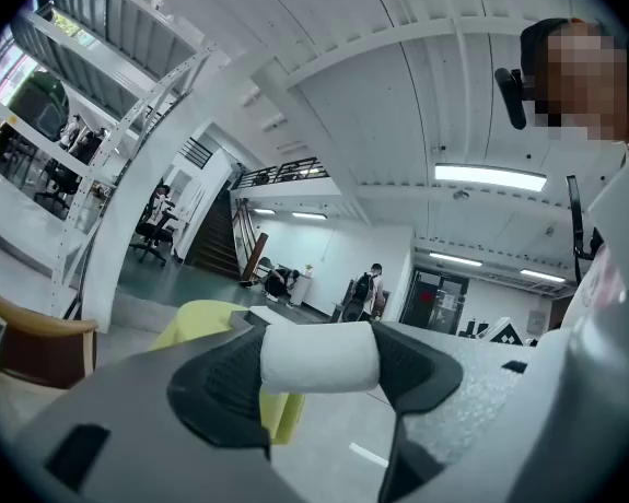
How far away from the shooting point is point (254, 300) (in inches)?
109.26

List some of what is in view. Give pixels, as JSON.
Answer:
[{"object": "small white roll", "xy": [319, 358]}]

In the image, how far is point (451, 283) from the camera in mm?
4472

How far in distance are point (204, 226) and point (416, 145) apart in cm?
365.3

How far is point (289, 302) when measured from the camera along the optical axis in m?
3.730

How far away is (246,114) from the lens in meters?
5.944

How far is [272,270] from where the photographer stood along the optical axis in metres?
3.438

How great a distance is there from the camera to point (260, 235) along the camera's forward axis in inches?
152.72

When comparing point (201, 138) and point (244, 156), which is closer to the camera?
point (201, 138)

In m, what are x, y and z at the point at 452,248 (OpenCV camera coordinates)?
(3.317, -0.034, 3.298)

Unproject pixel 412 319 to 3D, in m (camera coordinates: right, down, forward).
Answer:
(3.248, 2.301, 4.815)

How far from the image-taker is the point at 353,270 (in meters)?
3.732

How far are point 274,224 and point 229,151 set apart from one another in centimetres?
501.3

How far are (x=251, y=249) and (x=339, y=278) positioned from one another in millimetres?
2335

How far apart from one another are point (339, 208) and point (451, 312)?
4.804 metres

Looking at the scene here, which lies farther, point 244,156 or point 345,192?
point 244,156

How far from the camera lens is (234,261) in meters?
3.894

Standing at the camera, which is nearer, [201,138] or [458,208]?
[458,208]
